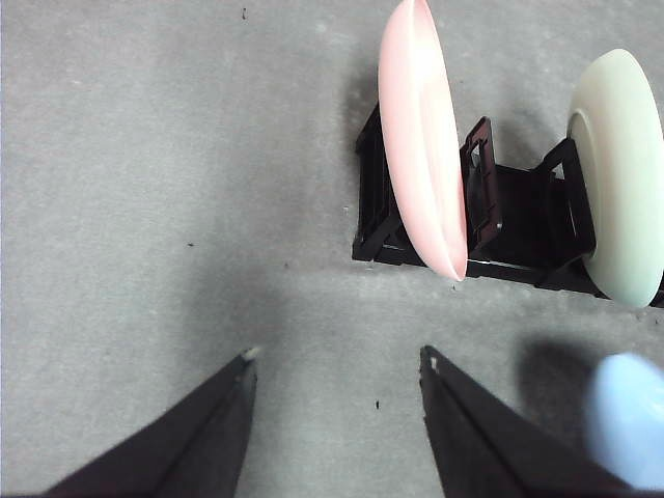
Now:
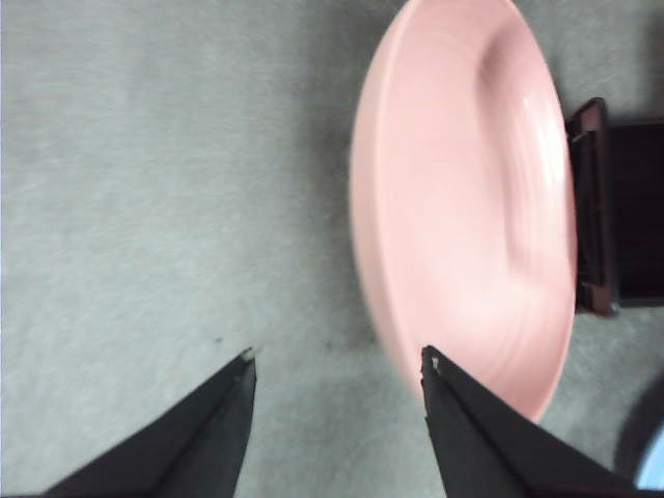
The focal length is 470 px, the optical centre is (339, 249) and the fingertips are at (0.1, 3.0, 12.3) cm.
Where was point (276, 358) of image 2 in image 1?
[239, 267]
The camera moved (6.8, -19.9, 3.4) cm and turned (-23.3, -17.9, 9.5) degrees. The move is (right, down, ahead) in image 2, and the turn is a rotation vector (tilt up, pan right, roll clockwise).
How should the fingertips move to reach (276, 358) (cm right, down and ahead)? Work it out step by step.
Match in image 1: (239, 267)
Lens distortion: small
With the camera's turn undone = (239, 267) rotated by (23.3, 17.9, -9.5) degrees = (375, 73)
Shift in y = 73 - 358 = -285 px
Pixels from centre = 73 - 249 = -176 px
Depth = (focal length · move down - pixels from centre · move ahead) / shift = (470 · (-19.9) - (-176) · 3.4) / (-285) = (-9353 - (-598.4)) / (-285) = -8754.6 / (-285) = 30.7 cm
Right of the camera = (x - centre x) · depth / focal length = (276 - 339) · 30.7 / 470 = -4.1 cm
Down from the camera = (y - centre y) · depth / focal length = (358 - 249) · 30.7 / 470 = 7.1 cm
From the fingertips = (right, down, depth) - fingertips = (-4.1, 7.1, 30.7) - (0.1, 3.0, 12.3) = (-4.2, 4.1, 18.4) cm
If I closed now, would that point be between the fingertips? no
